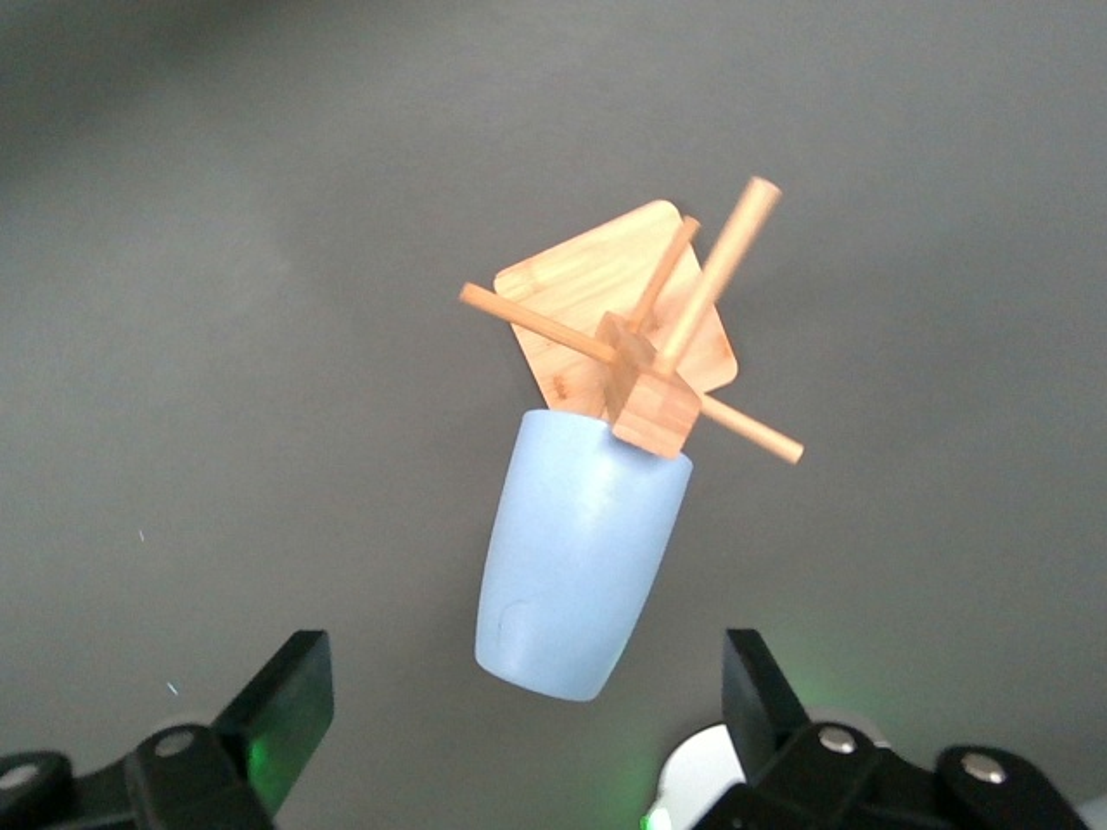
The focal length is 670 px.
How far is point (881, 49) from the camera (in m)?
0.508
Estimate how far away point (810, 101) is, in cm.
51.8
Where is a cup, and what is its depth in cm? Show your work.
Pixel: (590, 502)
Edges: (534, 691), (610, 434)
Span in pixels = sqrt((610 - 534)^2 + (691 - 434)^2) = 268 px
Real span: about 9.9 cm
Depth = focal length * real span / span in pixels = 670 * 9.9 / 268 = 24.8 cm
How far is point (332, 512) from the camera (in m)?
0.606
